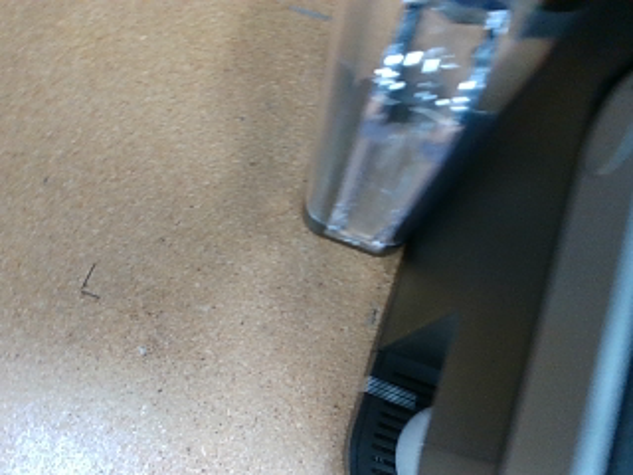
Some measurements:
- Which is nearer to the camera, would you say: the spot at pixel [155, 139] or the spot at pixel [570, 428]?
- The spot at pixel [570, 428]
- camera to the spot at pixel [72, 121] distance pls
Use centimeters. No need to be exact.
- 44 cm
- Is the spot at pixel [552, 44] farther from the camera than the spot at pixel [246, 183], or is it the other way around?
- The spot at pixel [246, 183]
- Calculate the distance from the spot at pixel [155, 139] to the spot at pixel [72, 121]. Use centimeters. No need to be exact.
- 6 cm
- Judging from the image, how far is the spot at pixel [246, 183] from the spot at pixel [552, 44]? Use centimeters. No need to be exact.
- 28 cm
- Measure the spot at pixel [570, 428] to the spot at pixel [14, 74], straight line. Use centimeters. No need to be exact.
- 45 cm
